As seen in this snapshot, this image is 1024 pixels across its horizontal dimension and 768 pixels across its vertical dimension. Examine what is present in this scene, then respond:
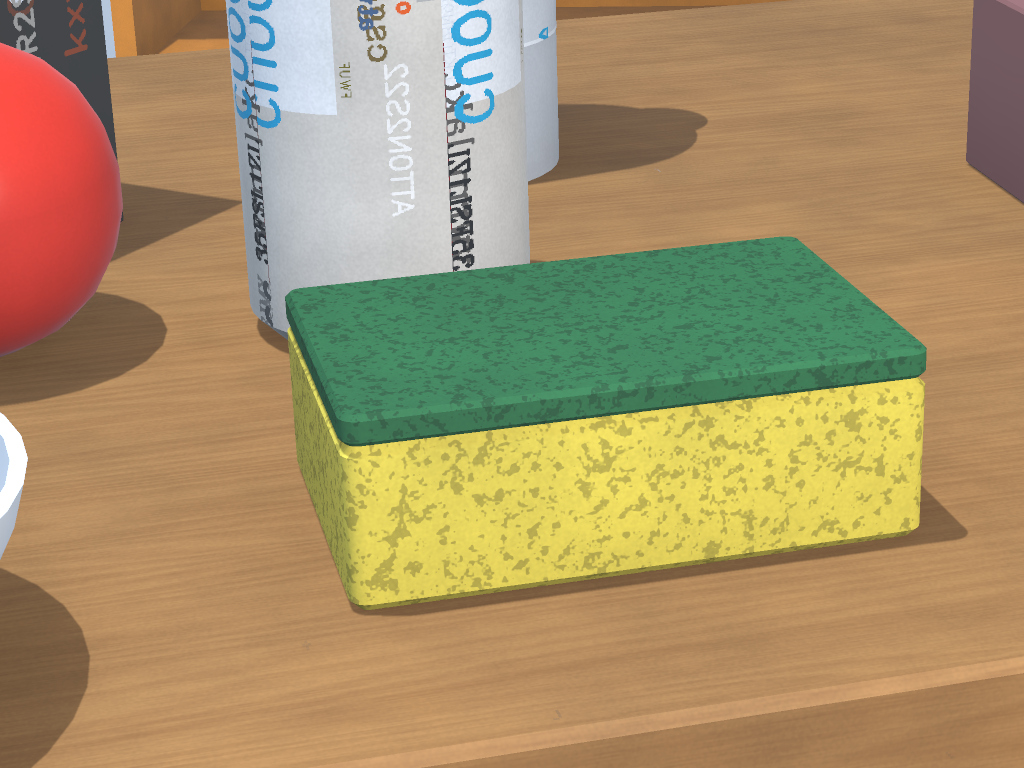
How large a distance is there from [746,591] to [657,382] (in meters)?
0.042

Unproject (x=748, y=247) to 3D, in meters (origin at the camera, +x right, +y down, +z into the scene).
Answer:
(0.049, -0.028, 0.454)

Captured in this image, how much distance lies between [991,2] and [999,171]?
1.86 inches

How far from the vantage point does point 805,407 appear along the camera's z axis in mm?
395

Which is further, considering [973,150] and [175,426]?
[973,150]

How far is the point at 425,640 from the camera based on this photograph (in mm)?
380

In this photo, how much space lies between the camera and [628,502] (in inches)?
15.49

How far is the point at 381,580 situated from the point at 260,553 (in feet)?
0.120

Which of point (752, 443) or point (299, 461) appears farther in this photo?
point (299, 461)

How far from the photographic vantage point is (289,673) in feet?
1.216

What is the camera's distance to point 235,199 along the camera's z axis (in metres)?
0.630

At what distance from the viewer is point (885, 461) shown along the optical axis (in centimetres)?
40.3

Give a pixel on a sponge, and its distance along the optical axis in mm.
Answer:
(600, 418), 388 mm

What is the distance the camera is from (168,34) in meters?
1.700

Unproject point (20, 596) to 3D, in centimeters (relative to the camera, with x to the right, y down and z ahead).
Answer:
(-9.1, 3.9, 40.1)

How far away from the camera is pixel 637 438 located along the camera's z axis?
1.277 feet

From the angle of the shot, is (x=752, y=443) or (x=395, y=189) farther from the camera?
(x=395, y=189)

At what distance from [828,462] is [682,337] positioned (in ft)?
0.117
